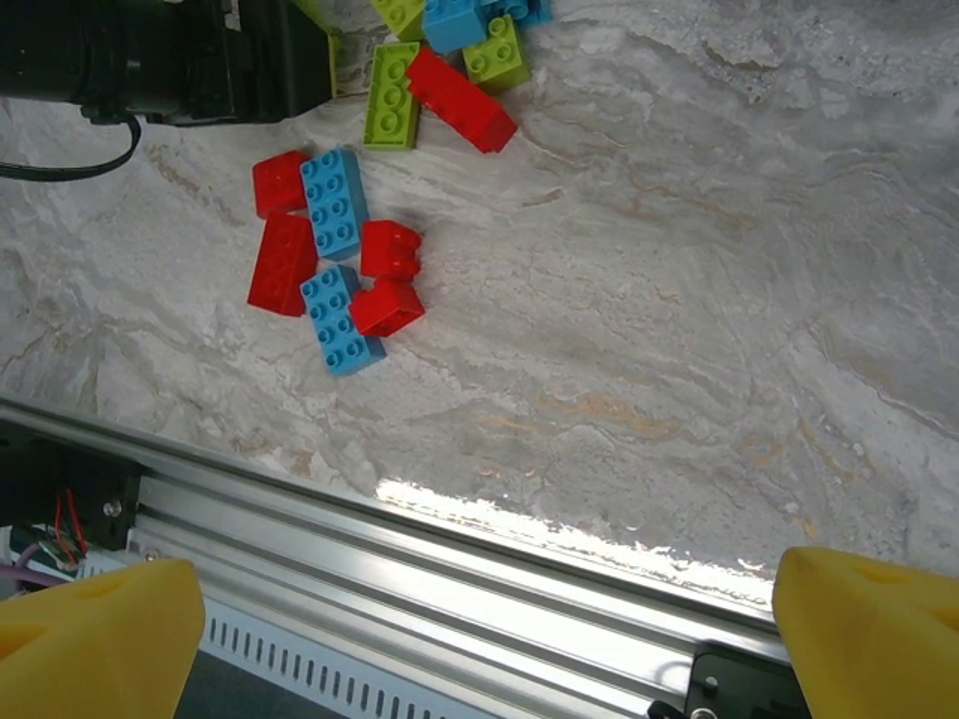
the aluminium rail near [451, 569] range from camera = 353 mm
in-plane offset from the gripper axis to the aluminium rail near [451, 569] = left 18 mm and down 193 mm
